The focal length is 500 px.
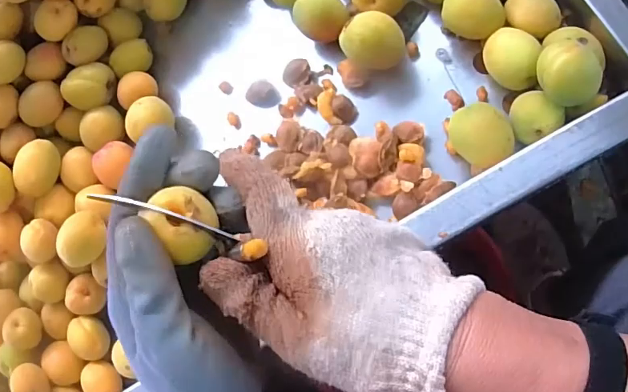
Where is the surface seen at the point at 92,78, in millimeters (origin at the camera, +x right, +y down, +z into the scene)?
(-190, -111, 395)

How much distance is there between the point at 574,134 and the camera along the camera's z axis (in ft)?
0.921

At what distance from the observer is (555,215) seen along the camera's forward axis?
65.7 centimetres

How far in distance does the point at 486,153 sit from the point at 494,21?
0.348 ft

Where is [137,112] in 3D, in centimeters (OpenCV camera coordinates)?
(-14.5, -7.5, 39.2)

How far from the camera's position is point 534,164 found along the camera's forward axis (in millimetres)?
283

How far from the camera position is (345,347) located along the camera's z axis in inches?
7.69

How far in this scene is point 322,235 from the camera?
21.0 centimetres

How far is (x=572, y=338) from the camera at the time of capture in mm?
198

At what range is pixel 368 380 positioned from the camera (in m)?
0.197

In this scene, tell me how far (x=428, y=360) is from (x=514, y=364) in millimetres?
38

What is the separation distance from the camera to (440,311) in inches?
7.93

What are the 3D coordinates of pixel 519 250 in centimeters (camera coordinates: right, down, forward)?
(28.8, 6.8, 65.0)

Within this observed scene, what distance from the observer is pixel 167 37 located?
0.439 meters
